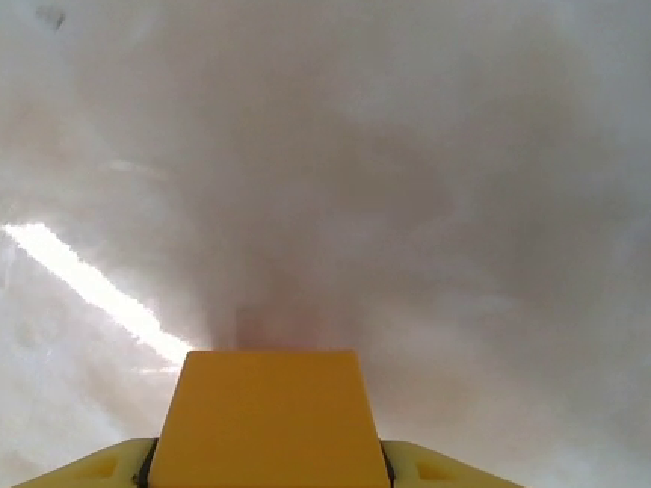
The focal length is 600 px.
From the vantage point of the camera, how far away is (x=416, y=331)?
0.413 feet

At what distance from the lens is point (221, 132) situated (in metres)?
0.11

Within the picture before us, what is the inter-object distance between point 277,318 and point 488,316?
4.3 centimetres

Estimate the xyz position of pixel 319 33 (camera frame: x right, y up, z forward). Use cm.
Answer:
(-0.1, 3.8, 10.9)

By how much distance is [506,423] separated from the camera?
0.13m

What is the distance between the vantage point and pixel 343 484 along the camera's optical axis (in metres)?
0.07

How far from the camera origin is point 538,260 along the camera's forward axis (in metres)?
0.12

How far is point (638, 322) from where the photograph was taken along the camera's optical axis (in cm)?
12.8

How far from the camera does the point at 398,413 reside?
0.429 ft

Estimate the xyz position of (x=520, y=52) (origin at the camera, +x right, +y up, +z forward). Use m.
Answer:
(0.035, 0.035, 0.112)

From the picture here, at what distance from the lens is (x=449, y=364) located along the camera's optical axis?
128mm

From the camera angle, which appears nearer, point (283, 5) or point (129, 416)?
point (283, 5)

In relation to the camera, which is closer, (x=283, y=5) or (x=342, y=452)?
(x=342, y=452)

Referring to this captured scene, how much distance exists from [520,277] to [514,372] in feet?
0.07

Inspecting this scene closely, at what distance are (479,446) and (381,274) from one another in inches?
1.83

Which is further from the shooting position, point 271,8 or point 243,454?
point 271,8

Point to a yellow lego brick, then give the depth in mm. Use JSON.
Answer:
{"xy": [265, 434], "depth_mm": 83}

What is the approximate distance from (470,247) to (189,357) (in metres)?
0.06
